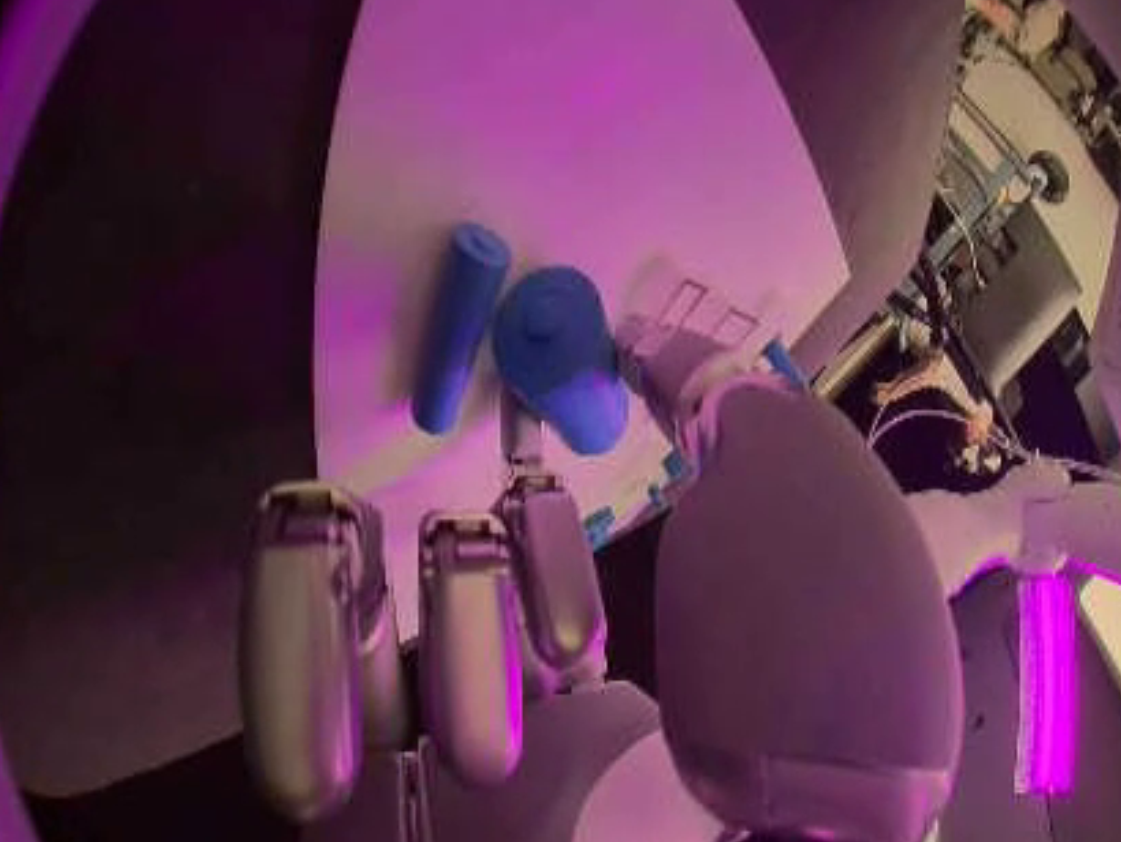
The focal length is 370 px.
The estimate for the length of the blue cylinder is 1.9 in.
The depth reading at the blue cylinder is 3.1 in.
